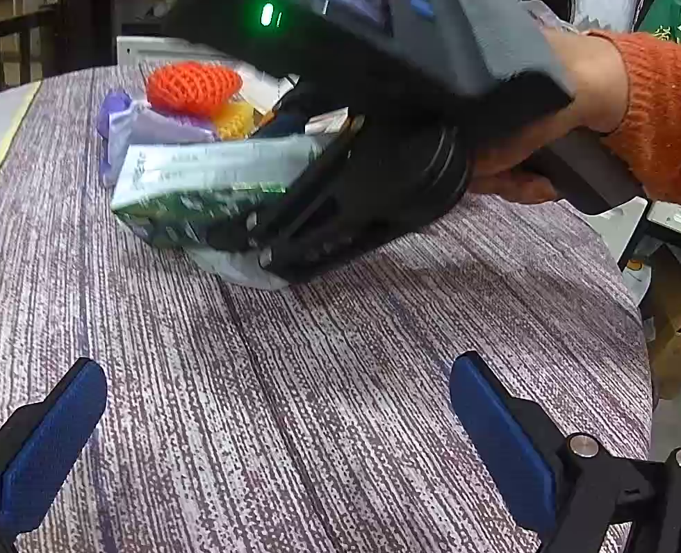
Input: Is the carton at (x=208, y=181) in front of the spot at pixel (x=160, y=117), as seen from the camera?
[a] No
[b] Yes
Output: b
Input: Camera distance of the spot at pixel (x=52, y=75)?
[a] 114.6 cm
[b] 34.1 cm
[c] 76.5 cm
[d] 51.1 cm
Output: a
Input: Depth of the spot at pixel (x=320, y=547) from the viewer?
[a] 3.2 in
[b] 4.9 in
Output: b
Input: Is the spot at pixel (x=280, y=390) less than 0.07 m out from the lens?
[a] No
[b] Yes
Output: a
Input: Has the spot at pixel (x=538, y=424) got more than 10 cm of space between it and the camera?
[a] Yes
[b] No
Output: b
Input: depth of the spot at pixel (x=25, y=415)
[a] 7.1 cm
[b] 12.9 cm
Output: a
